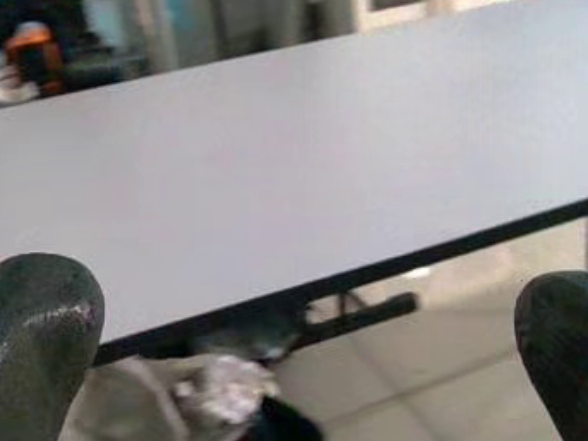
Quick check: how far is pixel 102,88 from pixel 237,273?
[A] 4.998 m
[B] 2.498 m
[C] 1.248 m
[D] 0.624 m
=> D
Quick check: how far is pixel 30,98 from pixel 405,62?
[A] 0.545 m
[B] 1.116 m
=> A
Quick check: how far is pixel 194,308 from pixel 66,344?
[A] 0.650 m
[B] 1.349 m
[C] 2.799 m
[D] 0.313 m
=> D
What is the depth separation between pixel 237,273 and pixel 405,62, the farther of the two?
[A] 0.627 m
[B] 0.223 m
[C] 0.314 m
[D] 0.444 m
=> D
